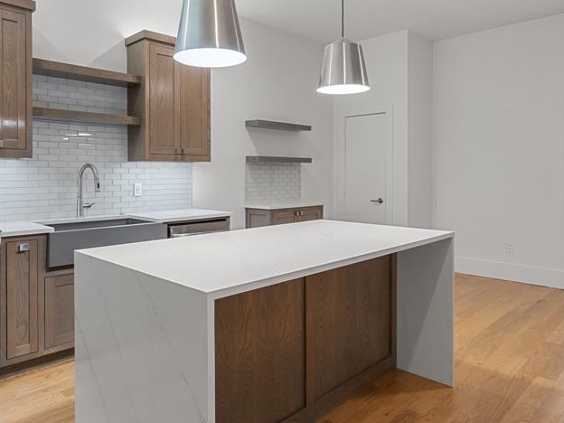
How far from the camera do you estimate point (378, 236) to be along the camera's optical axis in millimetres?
2557

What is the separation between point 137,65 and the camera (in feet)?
12.0

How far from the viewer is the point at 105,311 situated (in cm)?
183

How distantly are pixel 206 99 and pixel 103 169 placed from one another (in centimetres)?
109

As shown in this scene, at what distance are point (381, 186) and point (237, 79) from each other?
2254 mm

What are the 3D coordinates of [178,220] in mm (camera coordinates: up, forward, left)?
(-69, 3597, 820)

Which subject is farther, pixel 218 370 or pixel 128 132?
pixel 128 132

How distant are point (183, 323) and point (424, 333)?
1.89 metres

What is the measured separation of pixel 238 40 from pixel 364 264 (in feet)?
4.83

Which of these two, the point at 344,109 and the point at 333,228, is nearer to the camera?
the point at 333,228

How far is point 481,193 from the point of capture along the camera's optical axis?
18.4ft

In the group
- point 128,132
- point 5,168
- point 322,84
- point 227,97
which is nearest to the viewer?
point 322,84

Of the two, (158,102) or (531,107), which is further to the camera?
(531,107)

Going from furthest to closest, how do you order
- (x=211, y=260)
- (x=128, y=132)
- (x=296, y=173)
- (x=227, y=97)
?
(x=296, y=173)
(x=227, y=97)
(x=128, y=132)
(x=211, y=260)

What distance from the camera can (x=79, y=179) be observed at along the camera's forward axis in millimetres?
3533

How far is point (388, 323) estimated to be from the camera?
295 centimetres

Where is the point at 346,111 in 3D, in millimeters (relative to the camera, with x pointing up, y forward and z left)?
(1345, 6069, -859)

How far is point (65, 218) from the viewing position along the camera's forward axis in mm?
3495

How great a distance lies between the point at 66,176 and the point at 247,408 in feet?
7.80

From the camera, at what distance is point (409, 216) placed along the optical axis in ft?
18.2

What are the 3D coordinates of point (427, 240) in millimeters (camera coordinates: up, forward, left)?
(-149, 2477, -770)

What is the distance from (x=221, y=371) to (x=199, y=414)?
52 centimetres

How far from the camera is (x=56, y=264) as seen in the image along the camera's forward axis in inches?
115
